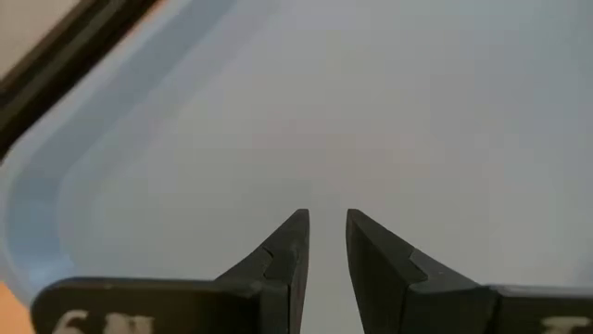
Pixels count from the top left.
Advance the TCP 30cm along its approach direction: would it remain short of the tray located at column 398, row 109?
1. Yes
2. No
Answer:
2
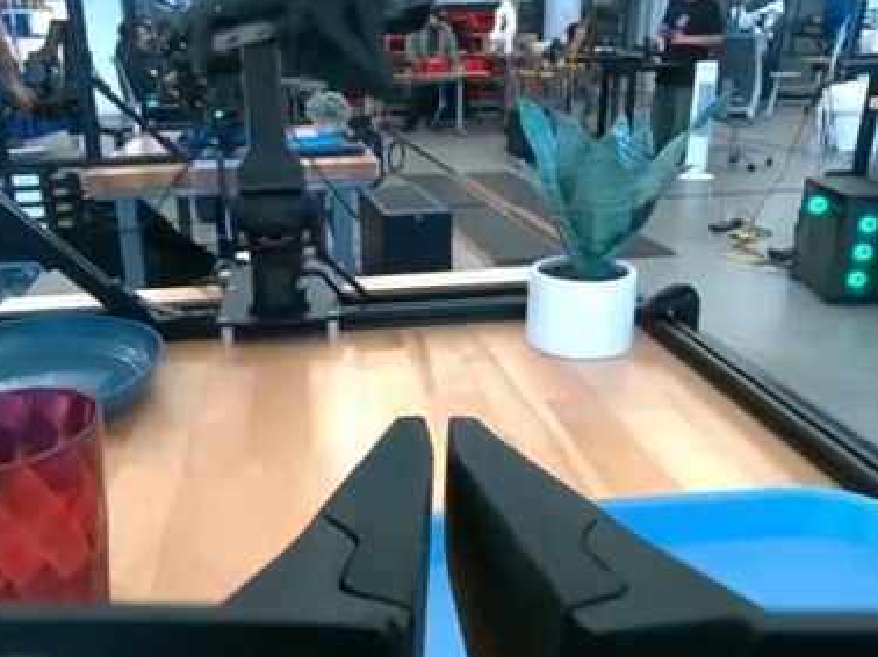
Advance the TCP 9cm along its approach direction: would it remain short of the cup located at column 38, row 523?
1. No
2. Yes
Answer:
2
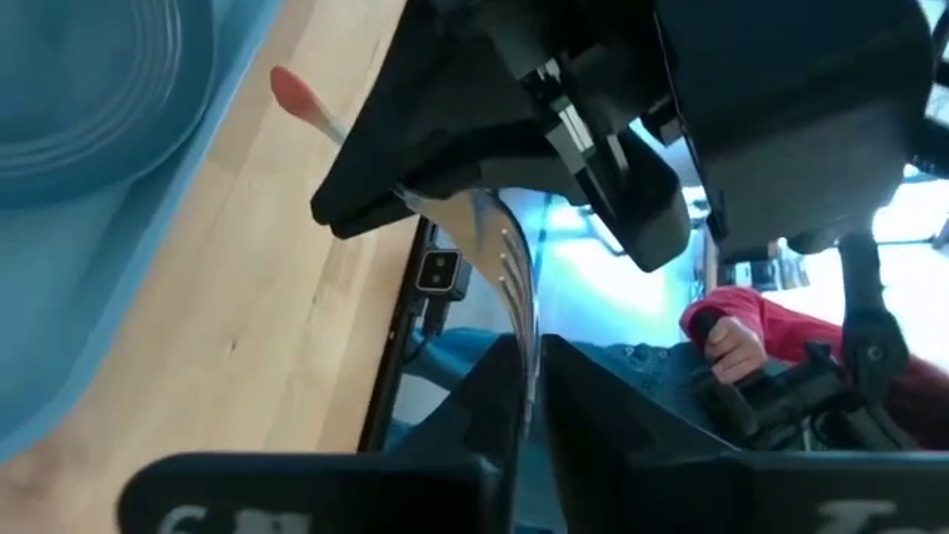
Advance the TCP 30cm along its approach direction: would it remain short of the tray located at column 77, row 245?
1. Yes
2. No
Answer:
2
